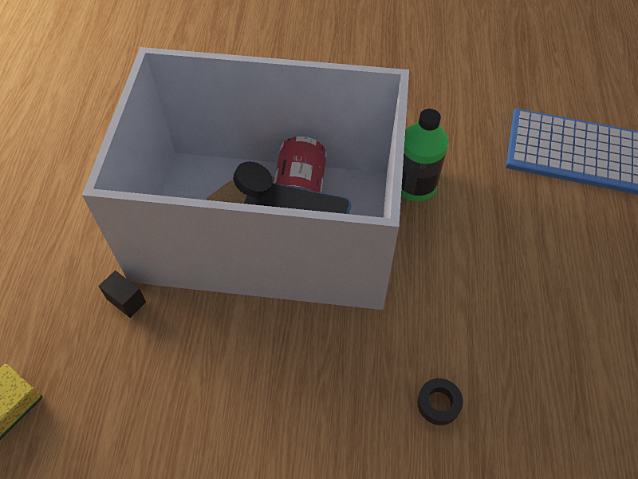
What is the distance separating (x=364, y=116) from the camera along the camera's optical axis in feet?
3.119

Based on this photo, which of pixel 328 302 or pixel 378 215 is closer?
pixel 328 302

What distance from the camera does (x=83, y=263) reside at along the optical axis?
3.178 feet

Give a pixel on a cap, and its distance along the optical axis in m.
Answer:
(253, 179), 0.900 m

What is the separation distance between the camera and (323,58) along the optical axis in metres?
1.204

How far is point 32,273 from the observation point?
95.9 centimetres

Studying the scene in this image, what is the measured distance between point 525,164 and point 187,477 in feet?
2.310

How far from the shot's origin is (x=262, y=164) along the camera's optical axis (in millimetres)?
1066

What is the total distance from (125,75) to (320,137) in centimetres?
42.9

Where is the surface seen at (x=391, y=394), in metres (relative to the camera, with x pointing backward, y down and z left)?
(-0.859, 0.209, -0.097)

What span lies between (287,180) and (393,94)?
0.195 m

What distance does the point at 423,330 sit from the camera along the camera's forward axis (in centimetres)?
90.9

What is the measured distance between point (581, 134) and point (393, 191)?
490mm

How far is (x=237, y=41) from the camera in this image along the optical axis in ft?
4.034

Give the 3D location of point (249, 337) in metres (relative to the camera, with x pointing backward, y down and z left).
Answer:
(-0.904, 0.138, 0.099)

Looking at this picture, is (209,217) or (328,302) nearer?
(209,217)

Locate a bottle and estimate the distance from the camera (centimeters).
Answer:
(423,156), 93.5 centimeters

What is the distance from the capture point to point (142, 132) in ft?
3.002

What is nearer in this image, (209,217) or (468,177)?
(209,217)
